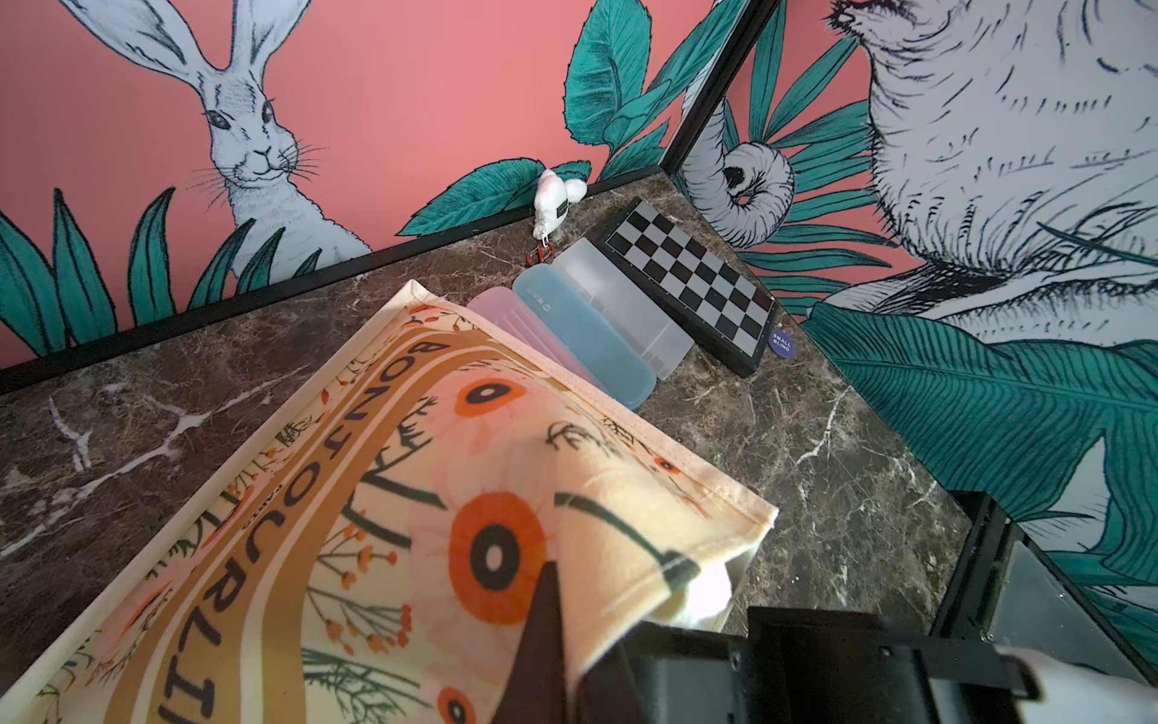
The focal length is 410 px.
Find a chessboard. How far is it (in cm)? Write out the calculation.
Position in the image: (705, 295)
Edge pixels: (616, 224), (766, 344)
Apparent size = √((766 - 616)² + (344 - 224)²) = 192 px
True size ≈ 27.7 cm
Depth = focal length × true size / apparent size = 410 × 27.7 / 192 = 59.2 cm
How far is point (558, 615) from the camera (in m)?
0.074
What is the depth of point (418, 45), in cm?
37.3
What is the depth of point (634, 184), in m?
0.719
